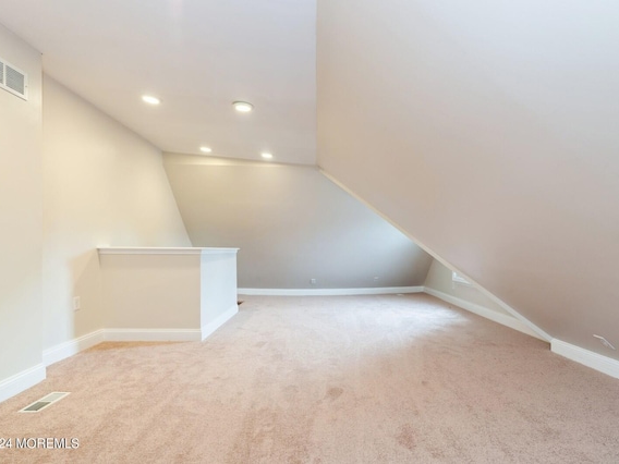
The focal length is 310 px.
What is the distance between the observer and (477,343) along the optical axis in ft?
10.3

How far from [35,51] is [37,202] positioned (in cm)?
103

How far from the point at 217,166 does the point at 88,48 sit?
2559 mm

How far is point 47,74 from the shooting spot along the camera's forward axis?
100 inches

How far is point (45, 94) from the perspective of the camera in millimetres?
2547

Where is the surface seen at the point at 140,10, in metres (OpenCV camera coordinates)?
(-0.89, -1.17, 1.65)

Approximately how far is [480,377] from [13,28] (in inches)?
156

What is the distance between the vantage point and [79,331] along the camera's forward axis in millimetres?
2886

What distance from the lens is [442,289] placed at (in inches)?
229

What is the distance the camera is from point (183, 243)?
17.7 feet

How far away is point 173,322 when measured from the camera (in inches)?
125

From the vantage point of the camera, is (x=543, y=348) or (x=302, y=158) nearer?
(x=543, y=348)

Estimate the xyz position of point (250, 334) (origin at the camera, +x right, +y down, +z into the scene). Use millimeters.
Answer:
(-652, 1142, 3441)

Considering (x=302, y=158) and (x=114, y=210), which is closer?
(x=114, y=210)

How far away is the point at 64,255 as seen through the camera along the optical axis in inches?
108

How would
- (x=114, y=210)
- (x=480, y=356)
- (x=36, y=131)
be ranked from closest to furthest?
1. (x=36, y=131)
2. (x=480, y=356)
3. (x=114, y=210)

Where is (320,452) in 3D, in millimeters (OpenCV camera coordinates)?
(57, 1047, 1459)

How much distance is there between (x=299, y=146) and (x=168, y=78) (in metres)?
1.68

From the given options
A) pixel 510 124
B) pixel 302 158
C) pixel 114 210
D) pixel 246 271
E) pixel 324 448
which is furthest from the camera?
pixel 246 271

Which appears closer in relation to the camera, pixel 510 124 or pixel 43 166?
pixel 510 124

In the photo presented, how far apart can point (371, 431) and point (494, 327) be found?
9.64 ft

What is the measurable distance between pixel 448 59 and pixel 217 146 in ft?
11.1

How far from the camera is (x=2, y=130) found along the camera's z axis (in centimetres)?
198
